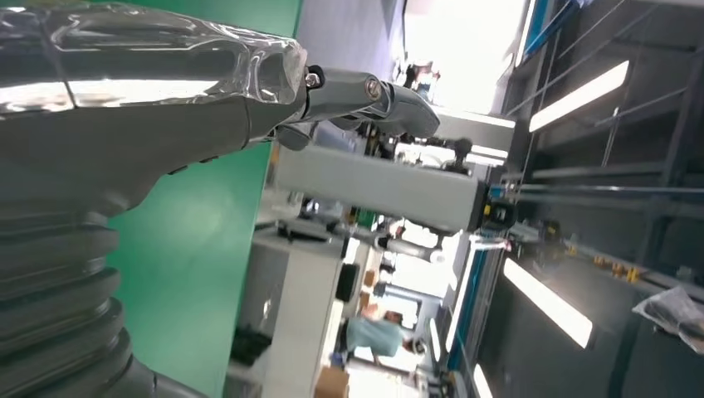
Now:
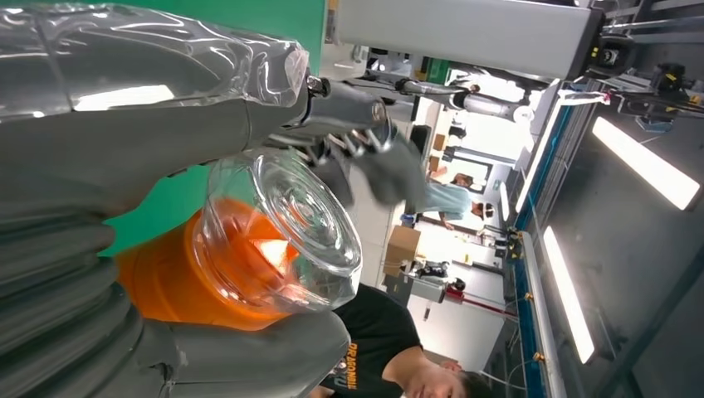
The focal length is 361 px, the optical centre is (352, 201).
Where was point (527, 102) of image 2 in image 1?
[440, 247]
